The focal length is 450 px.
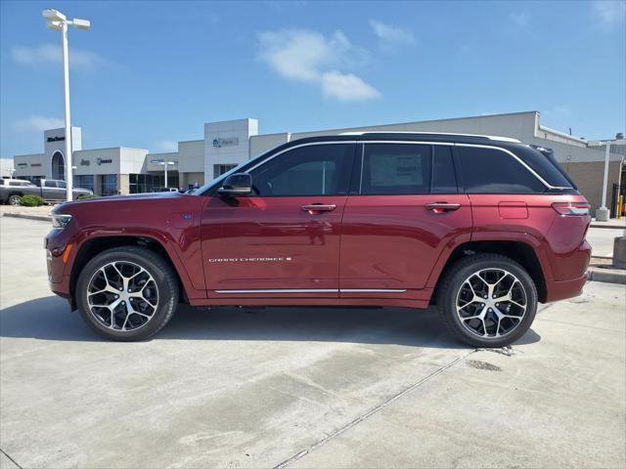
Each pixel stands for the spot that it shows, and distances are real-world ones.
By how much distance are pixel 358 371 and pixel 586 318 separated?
3100 mm

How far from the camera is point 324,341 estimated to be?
4.08 meters

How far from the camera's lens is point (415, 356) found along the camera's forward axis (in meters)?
3.75

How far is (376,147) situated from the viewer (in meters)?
4.05

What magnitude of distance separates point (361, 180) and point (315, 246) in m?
0.72

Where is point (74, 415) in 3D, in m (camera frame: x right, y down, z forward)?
(-1.45, 1.11, 2.77)

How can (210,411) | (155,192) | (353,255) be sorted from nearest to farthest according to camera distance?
(210,411) → (353,255) → (155,192)

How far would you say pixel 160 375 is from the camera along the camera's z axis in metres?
3.34

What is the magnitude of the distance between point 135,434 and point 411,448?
5.03ft

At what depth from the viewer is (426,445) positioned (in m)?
2.47

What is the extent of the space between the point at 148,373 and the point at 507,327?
3008 millimetres

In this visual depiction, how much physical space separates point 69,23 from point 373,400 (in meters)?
17.1

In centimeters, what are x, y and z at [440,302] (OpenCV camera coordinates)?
(111, 59, 396)

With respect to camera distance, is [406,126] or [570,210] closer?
[570,210]

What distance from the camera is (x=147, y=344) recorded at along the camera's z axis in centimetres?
400

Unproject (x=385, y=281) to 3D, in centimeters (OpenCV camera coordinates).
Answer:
(63, 41, 393)

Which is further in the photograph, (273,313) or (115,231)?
(273,313)

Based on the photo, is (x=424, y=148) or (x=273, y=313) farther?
(x=273, y=313)

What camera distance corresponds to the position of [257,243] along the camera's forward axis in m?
3.88

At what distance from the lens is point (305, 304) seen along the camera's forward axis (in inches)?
159

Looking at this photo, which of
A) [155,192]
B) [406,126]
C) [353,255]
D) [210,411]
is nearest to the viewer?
[210,411]

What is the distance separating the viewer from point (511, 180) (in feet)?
13.1

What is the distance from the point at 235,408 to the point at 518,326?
2.54m
